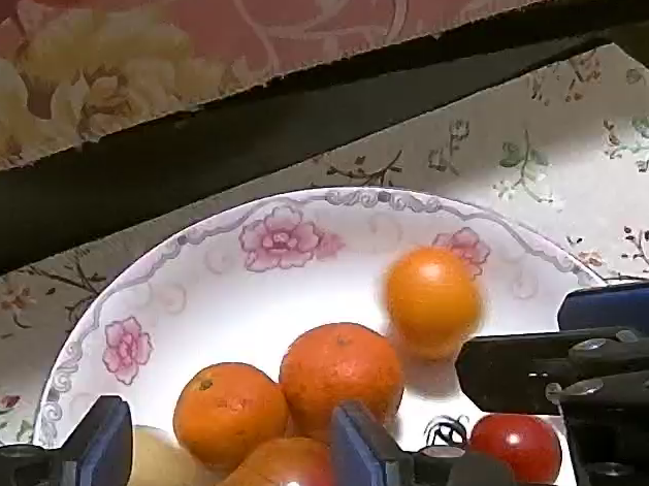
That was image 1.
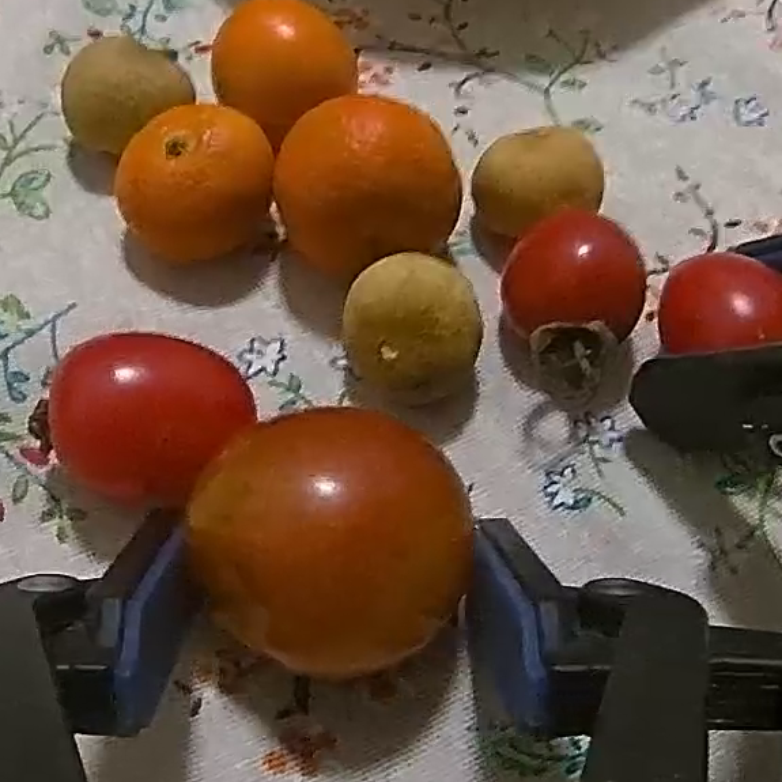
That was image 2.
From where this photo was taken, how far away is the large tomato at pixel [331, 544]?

About 5.2 inches.

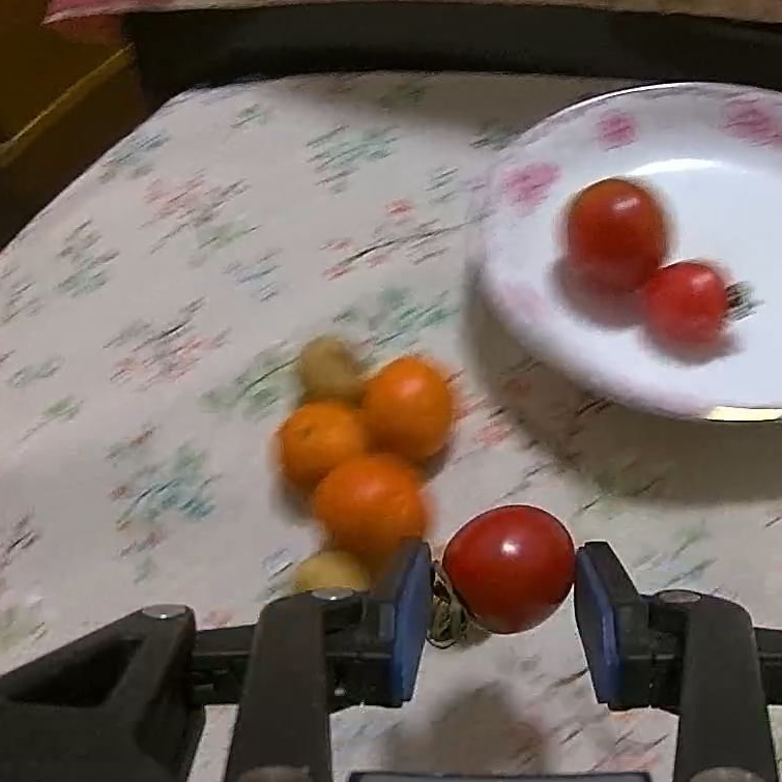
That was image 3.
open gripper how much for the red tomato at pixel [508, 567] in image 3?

My estimate is 1.0 inches.

